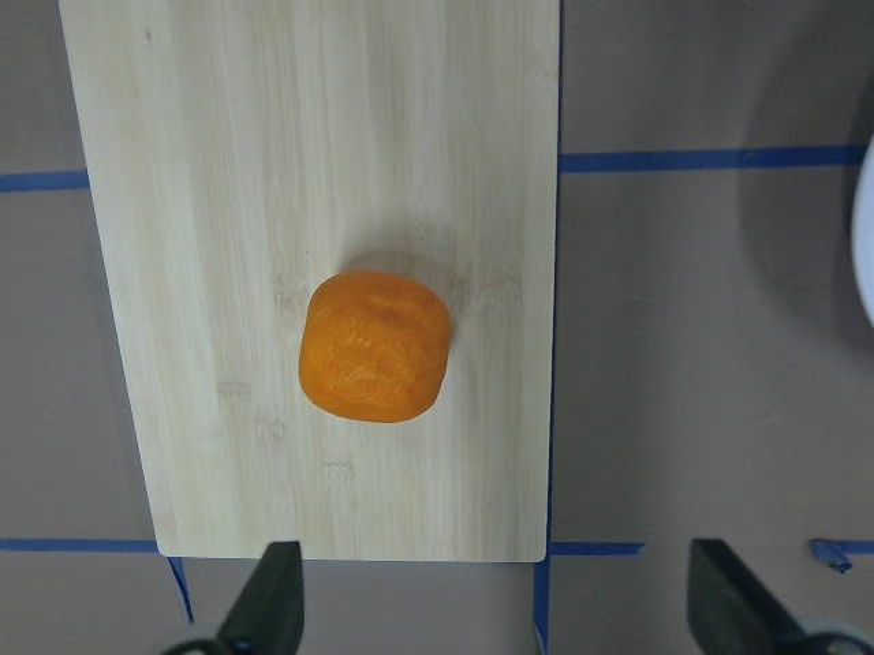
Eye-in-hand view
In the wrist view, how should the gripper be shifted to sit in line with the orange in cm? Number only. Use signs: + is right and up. [-4.1, +4.3]
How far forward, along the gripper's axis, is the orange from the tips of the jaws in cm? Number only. 12.5
